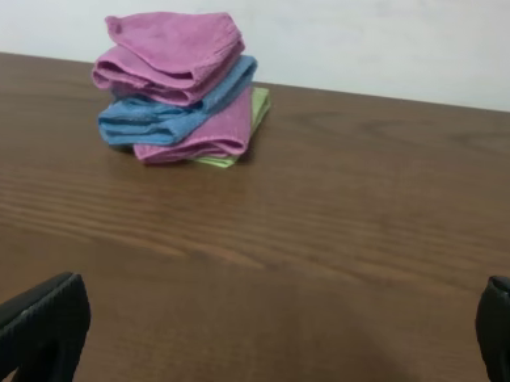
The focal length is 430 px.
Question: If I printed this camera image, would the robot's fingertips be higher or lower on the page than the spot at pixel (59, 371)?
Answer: higher

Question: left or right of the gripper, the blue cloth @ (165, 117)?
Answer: left

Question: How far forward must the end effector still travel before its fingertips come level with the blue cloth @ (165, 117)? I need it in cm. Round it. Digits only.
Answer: 30

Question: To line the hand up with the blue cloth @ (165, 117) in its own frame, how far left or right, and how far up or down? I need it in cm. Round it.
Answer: left 11 / down 8

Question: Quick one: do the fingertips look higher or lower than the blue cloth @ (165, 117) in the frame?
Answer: lower

